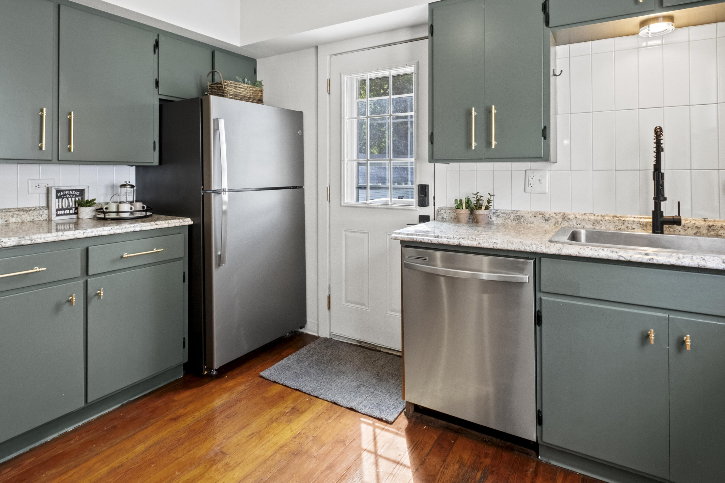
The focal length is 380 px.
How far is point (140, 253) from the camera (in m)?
2.118
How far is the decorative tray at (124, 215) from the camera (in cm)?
237.1
